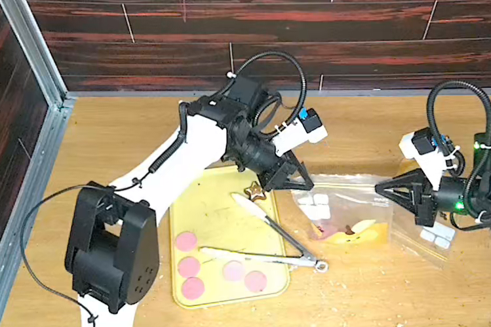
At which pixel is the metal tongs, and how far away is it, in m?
(301, 258), 0.912 m
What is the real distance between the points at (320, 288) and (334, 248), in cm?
8.0
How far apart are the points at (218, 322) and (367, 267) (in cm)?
29.8
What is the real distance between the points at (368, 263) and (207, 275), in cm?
31.3
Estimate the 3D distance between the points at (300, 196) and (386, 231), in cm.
18.8
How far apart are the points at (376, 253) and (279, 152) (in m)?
0.323
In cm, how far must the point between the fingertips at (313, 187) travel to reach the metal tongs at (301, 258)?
15.5
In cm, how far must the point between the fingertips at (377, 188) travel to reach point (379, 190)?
0.7
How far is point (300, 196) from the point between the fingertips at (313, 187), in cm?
2.7
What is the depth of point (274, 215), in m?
0.990
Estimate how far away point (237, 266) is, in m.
0.930
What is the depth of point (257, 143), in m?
0.769
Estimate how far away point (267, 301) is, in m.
0.890
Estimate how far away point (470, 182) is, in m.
0.701
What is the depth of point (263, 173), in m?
0.791
